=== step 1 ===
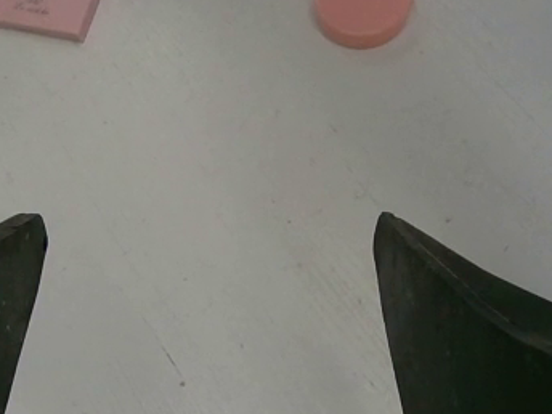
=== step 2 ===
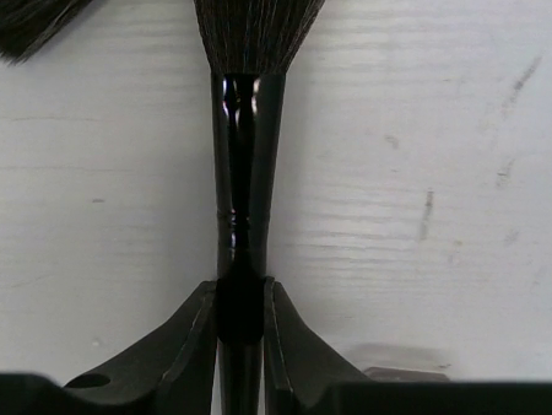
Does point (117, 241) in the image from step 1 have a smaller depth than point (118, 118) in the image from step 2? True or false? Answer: False.
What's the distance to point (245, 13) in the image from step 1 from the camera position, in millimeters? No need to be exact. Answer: Around 373 millimetres.
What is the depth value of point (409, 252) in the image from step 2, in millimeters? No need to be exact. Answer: Around 148 millimetres.
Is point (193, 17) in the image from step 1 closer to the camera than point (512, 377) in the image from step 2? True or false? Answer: False.
